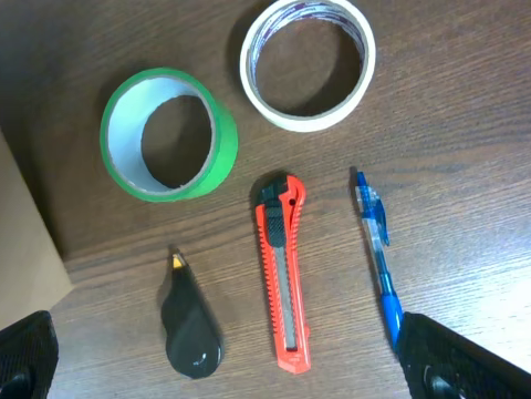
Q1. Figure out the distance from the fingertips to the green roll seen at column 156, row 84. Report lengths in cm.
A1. roughly 20.3 cm

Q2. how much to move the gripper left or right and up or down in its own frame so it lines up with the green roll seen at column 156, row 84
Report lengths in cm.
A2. left: 5.4 cm and up: 3.9 cm

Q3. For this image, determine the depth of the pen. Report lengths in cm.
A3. roughly 25.4 cm

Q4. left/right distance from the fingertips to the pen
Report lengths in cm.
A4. right: 9.6 cm

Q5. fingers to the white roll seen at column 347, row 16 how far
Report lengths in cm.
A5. roughly 22.7 cm

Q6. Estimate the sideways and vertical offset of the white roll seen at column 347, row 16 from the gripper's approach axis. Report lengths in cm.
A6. right: 7.7 cm and up: 8.3 cm

